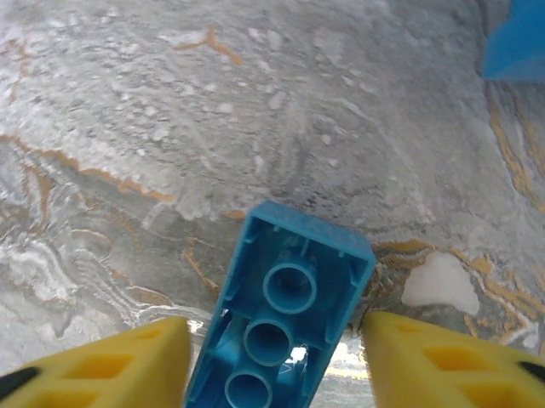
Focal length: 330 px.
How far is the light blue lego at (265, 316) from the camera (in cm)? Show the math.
Actual size: about 3.1 cm
Edge pixels: (218, 300), (337, 342)
Size in the image = sqrt((337 - 218)^2 + (342 - 300)^2) = 126 px
Distance = focal length * actual size / size in the image = 330 * 3.1 / 126 = 8.1 cm
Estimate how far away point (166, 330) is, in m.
0.08
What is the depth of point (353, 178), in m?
0.10
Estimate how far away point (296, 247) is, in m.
0.09
